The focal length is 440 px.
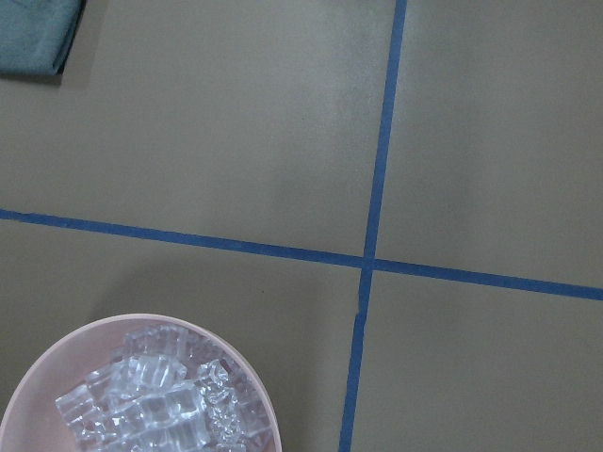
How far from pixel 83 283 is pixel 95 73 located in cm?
21.0

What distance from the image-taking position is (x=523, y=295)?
373mm

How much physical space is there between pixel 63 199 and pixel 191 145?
137 mm

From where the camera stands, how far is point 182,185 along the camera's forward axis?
41.5 centimetres

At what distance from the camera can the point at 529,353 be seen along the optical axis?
0.367 m

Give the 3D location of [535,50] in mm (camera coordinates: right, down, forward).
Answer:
(214, -160, 399)

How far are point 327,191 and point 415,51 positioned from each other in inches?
6.18

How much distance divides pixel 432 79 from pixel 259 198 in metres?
0.195

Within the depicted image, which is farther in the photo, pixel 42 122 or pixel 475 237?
pixel 42 122

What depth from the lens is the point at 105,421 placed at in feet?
1.127

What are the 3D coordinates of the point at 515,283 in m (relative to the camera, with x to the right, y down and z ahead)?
(0.184, 0.051, 0.375)

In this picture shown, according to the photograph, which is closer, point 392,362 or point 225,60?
point 392,362

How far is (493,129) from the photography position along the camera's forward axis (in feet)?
1.292

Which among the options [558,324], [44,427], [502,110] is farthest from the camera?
[502,110]

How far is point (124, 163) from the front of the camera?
1.389ft

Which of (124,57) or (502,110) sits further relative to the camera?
(124,57)

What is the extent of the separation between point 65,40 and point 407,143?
13.96 inches

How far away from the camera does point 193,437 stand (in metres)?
0.329

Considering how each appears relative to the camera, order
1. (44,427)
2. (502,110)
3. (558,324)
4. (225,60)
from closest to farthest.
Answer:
(44,427) < (558,324) < (502,110) < (225,60)

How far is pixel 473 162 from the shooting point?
0.392 meters

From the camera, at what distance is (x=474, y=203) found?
38.7 cm

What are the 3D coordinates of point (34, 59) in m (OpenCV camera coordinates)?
(-0.265, -0.163, 0.428)

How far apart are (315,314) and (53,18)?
39.0 cm
